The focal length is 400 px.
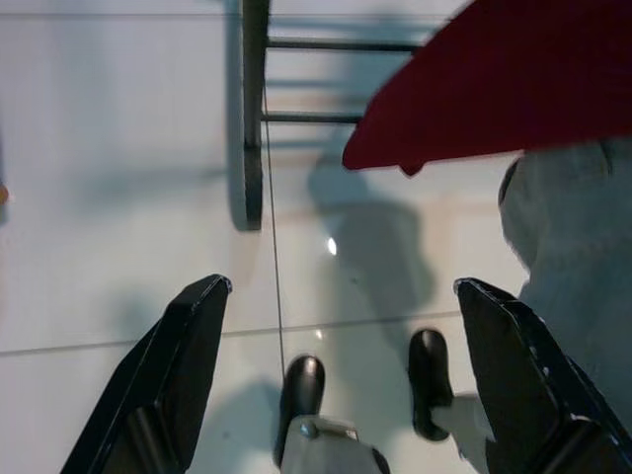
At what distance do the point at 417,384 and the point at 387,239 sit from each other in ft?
0.816

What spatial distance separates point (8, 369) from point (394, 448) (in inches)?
24.43

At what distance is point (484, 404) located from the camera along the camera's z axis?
3.77 inches

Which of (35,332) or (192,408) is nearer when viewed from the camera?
(192,408)

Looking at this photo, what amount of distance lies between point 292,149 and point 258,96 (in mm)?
152

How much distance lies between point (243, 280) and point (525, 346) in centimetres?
61.0

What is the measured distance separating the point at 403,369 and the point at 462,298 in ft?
2.016

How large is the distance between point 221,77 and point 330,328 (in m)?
0.472

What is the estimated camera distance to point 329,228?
2.276ft

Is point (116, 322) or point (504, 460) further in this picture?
point (116, 322)

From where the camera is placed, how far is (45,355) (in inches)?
24.06

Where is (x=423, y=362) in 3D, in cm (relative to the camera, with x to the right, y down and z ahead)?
(17.6, 21.4, 65.9)

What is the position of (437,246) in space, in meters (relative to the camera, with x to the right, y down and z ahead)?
(0.217, 0.022, 0.714)

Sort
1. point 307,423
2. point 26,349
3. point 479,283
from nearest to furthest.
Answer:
point 479,283 → point 307,423 → point 26,349

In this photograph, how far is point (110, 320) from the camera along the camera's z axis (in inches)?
24.79

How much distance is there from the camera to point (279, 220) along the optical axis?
0.684m

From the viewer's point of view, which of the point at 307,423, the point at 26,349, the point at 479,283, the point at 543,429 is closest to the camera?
the point at 543,429

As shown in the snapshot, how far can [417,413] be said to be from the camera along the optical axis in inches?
25.84

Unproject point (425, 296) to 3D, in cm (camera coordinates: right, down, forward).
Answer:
(19.0, 11.0, 70.0)

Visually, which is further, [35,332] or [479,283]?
[35,332]

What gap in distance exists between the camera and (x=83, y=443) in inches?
2.47

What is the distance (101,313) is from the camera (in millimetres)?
629

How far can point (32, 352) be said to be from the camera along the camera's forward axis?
61.0 centimetres
